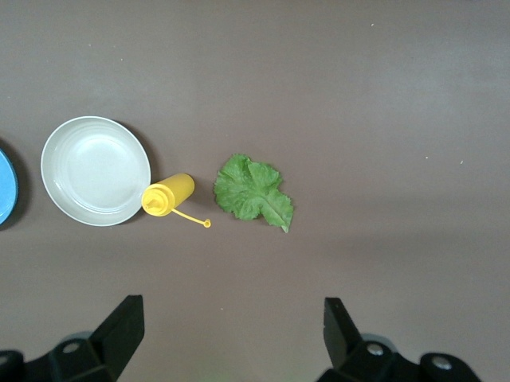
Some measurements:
The real-world width of the lettuce leaf is close to 5.6 inches.
Measured from the camera, the lettuce leaf is 22.2 inches away.
